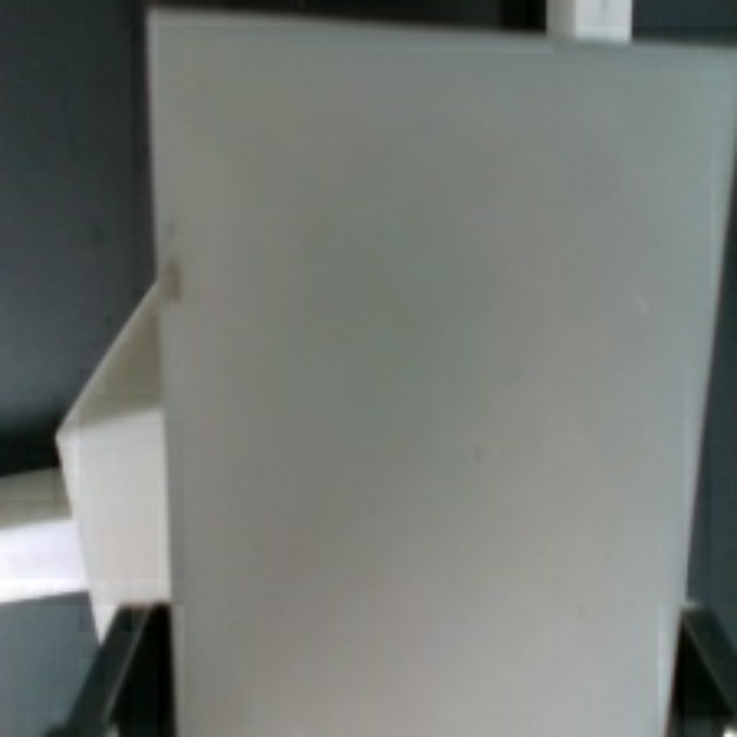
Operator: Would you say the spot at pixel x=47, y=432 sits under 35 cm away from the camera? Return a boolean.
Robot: true
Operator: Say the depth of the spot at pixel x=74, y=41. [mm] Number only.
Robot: 207
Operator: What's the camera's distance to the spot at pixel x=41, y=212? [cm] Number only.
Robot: 22.0
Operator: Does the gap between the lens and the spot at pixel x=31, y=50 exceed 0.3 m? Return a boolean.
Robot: false
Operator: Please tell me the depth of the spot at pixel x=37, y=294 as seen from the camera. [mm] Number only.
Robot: 226
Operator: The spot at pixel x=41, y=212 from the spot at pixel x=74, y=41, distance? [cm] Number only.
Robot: 4.4
